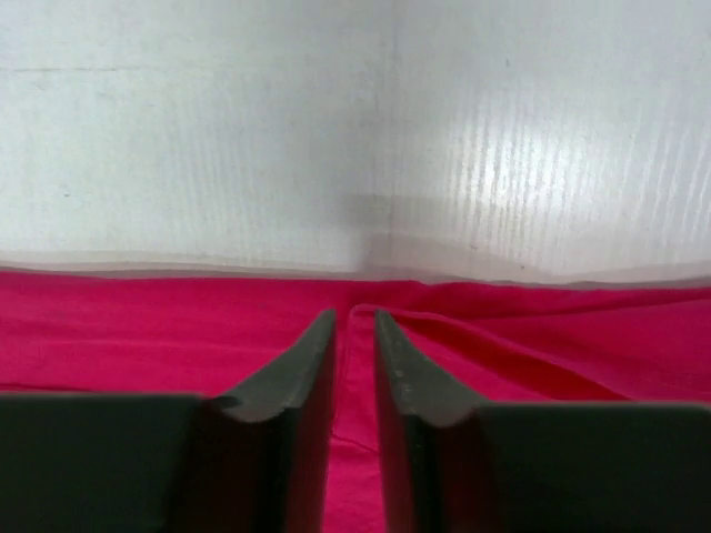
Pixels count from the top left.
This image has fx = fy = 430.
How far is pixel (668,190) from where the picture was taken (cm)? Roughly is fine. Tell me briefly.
From where the picture was taken, pixel (668,190) is about 20 centimetres away.

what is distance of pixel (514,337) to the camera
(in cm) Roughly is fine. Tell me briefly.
The range from the camera to pixel (514,337) is 21 centimetres.

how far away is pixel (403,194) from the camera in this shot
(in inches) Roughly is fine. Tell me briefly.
The depth of pixel (403,194) is 8 inches.

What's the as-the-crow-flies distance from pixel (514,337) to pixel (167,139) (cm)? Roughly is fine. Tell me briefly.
As the crow flies, pixel (514,337) to pixel (167,139) is 19 centimetres.

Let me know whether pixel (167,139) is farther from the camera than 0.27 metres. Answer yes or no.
no

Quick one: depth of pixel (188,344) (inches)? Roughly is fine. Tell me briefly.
Pixel (188,344) has a depth from the camera of 9 inches.

